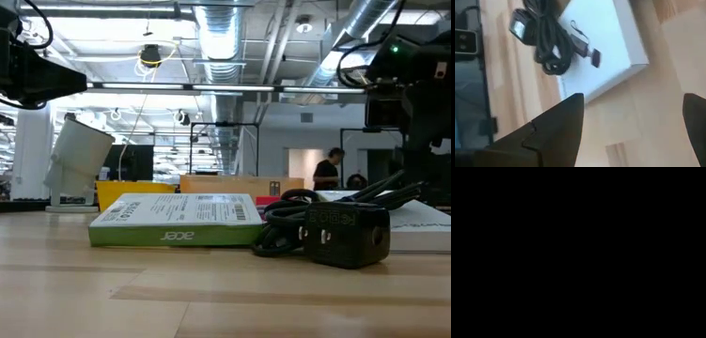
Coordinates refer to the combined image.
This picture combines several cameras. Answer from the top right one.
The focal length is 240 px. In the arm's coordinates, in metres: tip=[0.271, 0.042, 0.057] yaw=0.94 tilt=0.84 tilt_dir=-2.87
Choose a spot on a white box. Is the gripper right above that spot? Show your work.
White box: pixel (604, 32)
Where the gripper would land: (696, 98)
Error right in the image ≈ -0.044 m
Error up in the image ≈ 0.045 m
Image right, in the arm's axes = (cos(yaw), sin(yaw)) = (cos(0.94), sin(0.94)) = (0.590, 0.808)
Image up, in the arm's axes = (-sin(yaw), cos(yaw)) = (-0.808, 0.590)
Move = error right · image right + error up · image up = -0.044 · (0.590, 0.808) + 0.045 · (-0.808, 0.590) = (-0.062, -0.009) m
Goal = tip + move = (0.271, 0.042) + (-0.062, -0.009) = (0.209, 0.033) m
Length of the move = √((-0.062)² + (-0.009)²) = 0.063 m
Lined up (within 0.02 m)? 0.063 ≥ 0.02, so no
